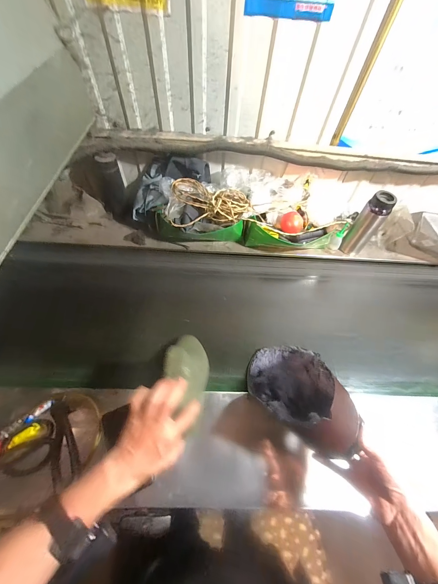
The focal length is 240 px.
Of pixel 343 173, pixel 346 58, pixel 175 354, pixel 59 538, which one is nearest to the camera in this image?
pixel 59 538

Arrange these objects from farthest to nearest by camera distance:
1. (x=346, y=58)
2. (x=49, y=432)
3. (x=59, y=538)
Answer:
1. (x=346, y=58)
2. (x=49, y=432)
3. (x=59, y=538)

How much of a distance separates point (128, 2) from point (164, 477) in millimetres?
1030

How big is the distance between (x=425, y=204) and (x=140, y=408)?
48.39 inches

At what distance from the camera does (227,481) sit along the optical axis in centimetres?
52.4

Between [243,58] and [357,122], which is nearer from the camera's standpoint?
[243,58]

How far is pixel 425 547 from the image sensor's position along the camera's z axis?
328 mm

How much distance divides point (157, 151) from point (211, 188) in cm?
20.2

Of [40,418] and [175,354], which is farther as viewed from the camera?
[40,418]

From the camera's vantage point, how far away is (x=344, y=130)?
72.4cm

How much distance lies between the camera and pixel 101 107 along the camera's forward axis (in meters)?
0.690

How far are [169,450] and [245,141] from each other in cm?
82.1

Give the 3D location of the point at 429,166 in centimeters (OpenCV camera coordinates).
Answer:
(69.2, -41.4, 78.1)

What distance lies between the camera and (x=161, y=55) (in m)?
0.584

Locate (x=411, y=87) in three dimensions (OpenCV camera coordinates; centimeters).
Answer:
(52.0, -55.2, 64.2)

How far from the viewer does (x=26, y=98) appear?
36.0cm

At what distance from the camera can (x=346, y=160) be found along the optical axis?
0.767 m

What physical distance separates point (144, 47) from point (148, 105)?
0.122 m

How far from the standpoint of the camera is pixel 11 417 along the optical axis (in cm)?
56.4

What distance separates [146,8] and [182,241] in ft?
1.838

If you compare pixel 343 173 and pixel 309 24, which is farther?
pixel 343 173

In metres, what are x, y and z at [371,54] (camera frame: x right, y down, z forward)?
(0.375, -0.585, 0.583)

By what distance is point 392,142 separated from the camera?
0.743 m
